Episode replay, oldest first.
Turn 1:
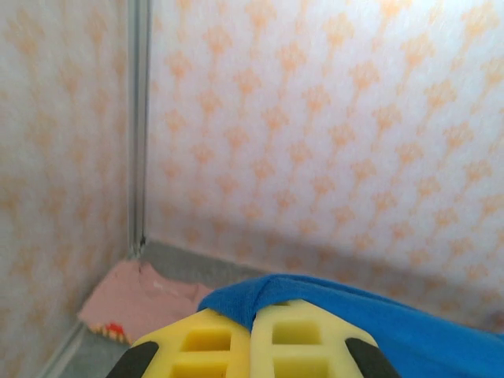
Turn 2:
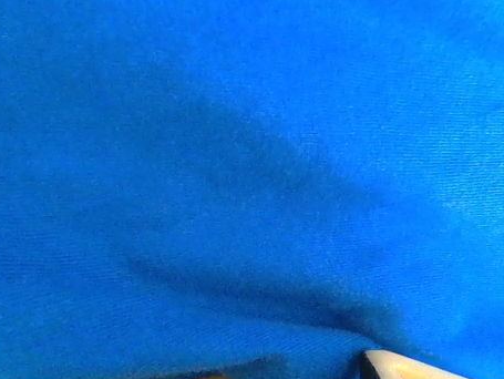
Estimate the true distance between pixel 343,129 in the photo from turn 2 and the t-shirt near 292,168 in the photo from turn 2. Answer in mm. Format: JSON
{"value_mm": 12}
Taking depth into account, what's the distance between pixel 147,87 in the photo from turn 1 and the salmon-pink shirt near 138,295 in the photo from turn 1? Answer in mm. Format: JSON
{"value_mm": 440}
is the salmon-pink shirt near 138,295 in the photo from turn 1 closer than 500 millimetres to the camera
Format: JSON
{"value": false}
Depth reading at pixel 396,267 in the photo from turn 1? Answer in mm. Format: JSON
{"value_mm": 785}
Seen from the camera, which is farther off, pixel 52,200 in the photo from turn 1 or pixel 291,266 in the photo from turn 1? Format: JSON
{"value": "pixel 291,266 in the photo from turn 1"}
